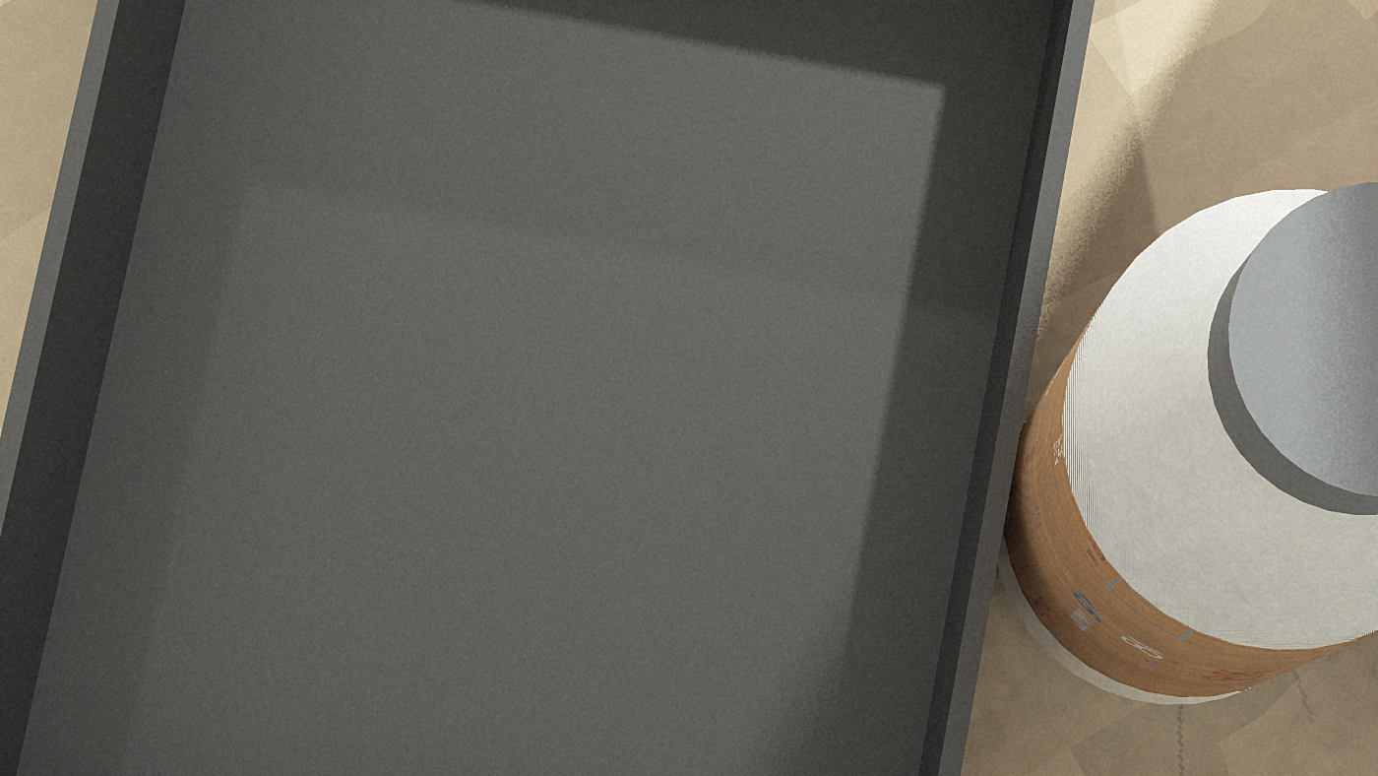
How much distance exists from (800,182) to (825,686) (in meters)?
0.069

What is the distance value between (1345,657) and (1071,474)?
10.0 cm

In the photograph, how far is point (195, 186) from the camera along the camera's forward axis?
0.460 metres

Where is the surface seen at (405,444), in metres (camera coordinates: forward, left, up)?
(0.454, 0.038, -0.008)

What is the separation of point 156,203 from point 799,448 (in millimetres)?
94

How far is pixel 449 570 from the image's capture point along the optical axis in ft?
1.480

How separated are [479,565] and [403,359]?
0.098 ft

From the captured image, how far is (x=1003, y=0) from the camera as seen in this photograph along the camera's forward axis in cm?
46.4

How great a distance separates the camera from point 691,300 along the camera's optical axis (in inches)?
18.00

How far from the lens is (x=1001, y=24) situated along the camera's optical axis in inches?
18.25

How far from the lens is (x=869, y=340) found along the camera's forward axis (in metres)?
0.456

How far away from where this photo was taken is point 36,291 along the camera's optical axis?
0.416 metres

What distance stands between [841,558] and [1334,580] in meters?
0.118

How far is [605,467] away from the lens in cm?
45.3

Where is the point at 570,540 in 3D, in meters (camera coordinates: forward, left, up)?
(0.452, 0.016, -0.020)

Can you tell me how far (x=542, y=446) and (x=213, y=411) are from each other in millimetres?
45

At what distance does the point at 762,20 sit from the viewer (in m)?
0.464

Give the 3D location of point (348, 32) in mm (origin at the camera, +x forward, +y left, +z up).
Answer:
(463, 47, 49)
